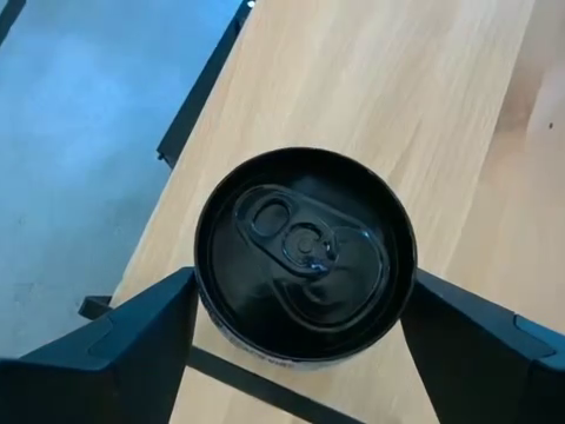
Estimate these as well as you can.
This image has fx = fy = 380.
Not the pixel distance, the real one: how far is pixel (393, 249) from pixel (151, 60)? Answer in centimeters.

140.5

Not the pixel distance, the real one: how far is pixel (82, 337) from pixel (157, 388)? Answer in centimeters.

2.0

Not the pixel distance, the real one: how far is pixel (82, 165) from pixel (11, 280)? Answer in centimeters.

42.2

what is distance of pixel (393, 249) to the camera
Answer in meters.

0.104

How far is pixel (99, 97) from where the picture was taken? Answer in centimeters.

126.9

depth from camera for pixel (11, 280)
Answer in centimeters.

112.1

